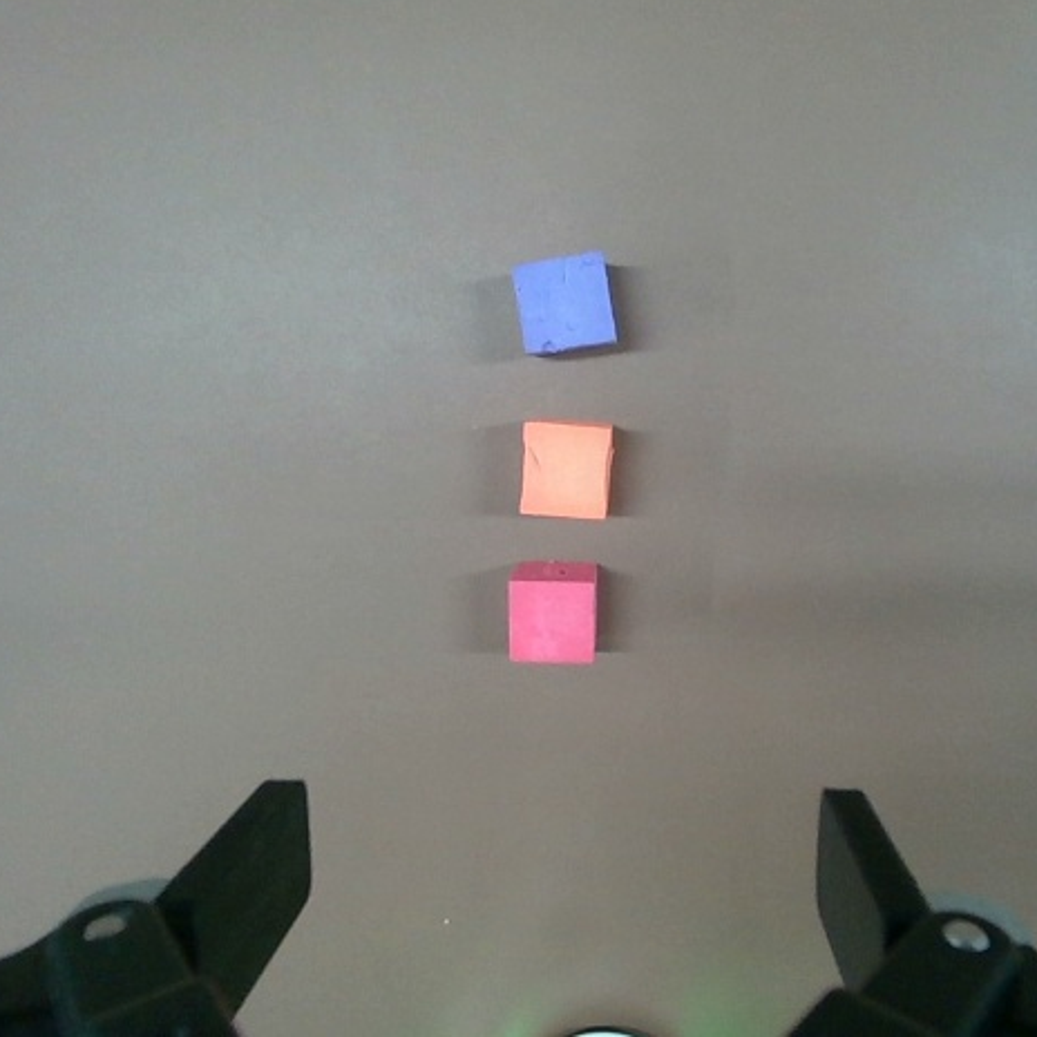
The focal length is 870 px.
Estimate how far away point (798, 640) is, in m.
0.668
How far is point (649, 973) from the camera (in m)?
0.711
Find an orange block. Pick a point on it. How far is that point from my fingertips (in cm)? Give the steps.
Where the fingertips would meet: at (565, 837), depth ~ 16.4 cm
Orange block: at (566, 470), depth ~ 59.7 cm
Forward = object depth - fingertip depth = 59.7 - 16.4 = 43.3 cm
Right of the fingertips ~ -2.6 cm
Down from the fingertips ~ -9.0 cm
Total distance = sqrt(forward**2 + right**2 + down**2) = sqrt(43.3**2 + (-2.6)**2 + (-9.0)**2) = 44.3 cm
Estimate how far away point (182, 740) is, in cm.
68.2
